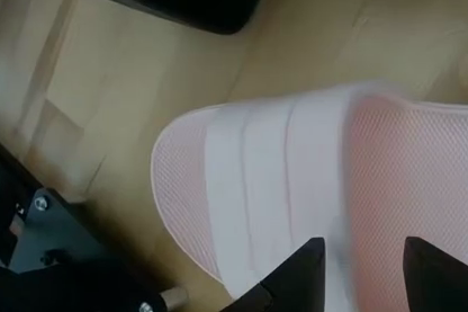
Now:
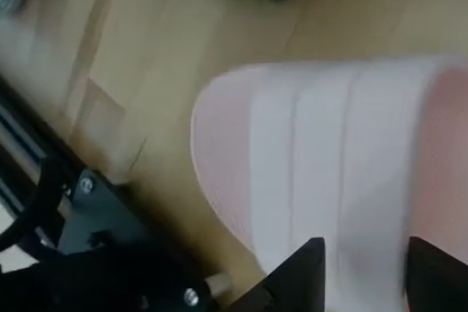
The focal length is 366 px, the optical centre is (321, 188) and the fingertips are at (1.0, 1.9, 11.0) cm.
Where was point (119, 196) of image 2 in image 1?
[75, 215]
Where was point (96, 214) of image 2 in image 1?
[50, 233]
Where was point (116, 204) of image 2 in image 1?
[72, 222]
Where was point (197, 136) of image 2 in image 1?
[157, 171]
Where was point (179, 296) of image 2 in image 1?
[134, 311]
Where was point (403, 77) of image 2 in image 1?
[330, 105]
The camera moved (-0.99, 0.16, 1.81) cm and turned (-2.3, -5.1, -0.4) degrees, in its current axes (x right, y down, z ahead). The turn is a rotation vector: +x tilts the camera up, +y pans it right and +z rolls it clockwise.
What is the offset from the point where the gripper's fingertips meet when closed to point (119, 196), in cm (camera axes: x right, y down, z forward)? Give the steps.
Match in image 1: (75, 215)
Lens distortion: small
Without the rotation = (75, 215) rotated by (2.3, 5.1, 0.4) degrees = (120, 198)
Shift in y = 198 - 196 = 2 px, too small to triangulate
Depth ≈ 21.5 cm
Right of the camera = (x - centre x) * depth / focal length = (119 - 321) * 21.5 / 366 = -11.9 cm
Down from the camera = (y - centre y) * depth / focal length = (196 - 188) * 21.5 / 366 = 0.5 cm
Offset = (right, down, depth) - fingertips = (-11.9, 0.5, 21.5) - (1.0, 1.9, 11.0) = (-12.9, -1.4, 10.5) cm
Would closing now pinch that exact spot? no
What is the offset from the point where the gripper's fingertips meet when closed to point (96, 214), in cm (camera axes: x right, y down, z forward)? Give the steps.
Match in image 1: (50, 233)
Lens distortion: small
Without the rotation = (50, 233) rotated by (2.3, 5.1, 0.4) degrees = (98, 214)
Shift in x = 98 - 96 = 2 px, too small to triangulate
Depth ≈ 21.9 cm
Right of the camera ≈ -13.7 cm
Down from the camera ≈ 1.6 cm
Offset = (right, down, depth) - fingertips = (-13.7, 1.6, 21.9) - (1.0, 1.9, 11.0) = (-14.7, -0.3, 10.9) cm
Would closing now pinch that exact spot? no
